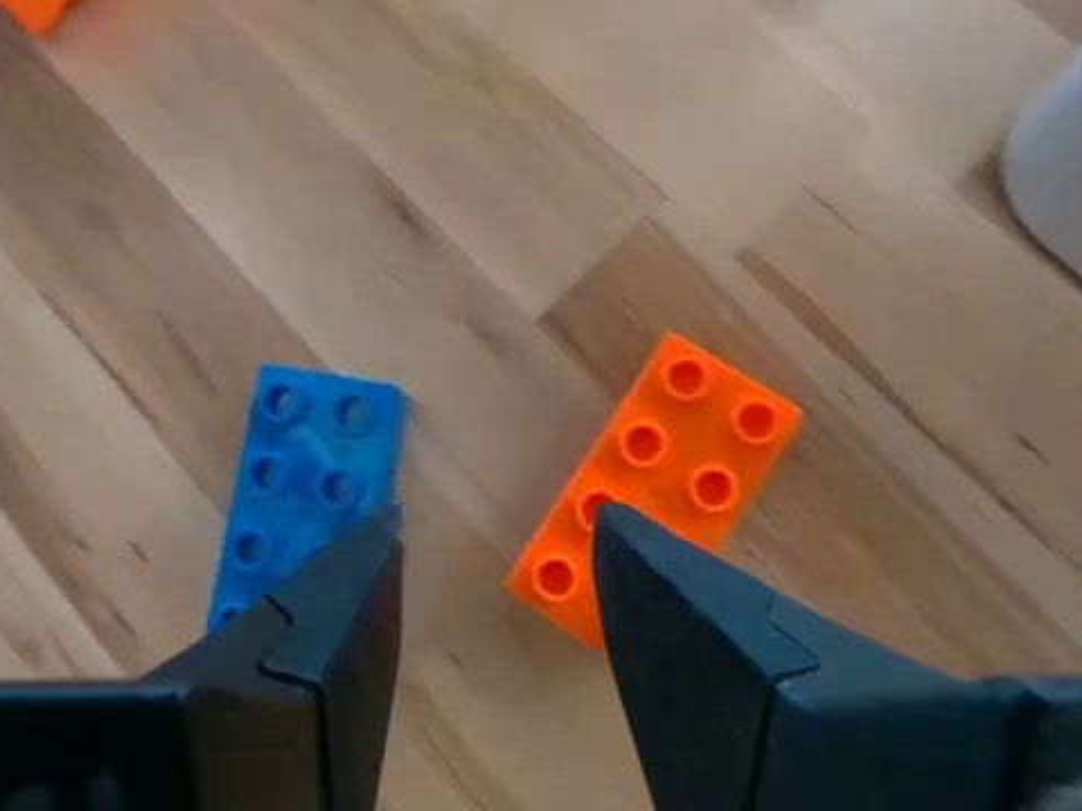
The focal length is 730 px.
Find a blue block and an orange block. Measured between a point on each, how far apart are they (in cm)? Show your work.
Blue block: at (325, 417), depth ≈ 15.9 cm
Orange block: at (690, 442), depth ≈ 14.9 cm
Offset in the image plane ≈ 7.6 cm
Depth offset = 15.9 − 14.9 = 1.0 cm
Straight-line distance = √(offset in the image plane² + depth offset²) = √(7.6² + 1.0²) = 7.7 cm
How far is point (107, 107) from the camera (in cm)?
20.0
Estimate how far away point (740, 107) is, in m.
0.177
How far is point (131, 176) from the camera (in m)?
0.196
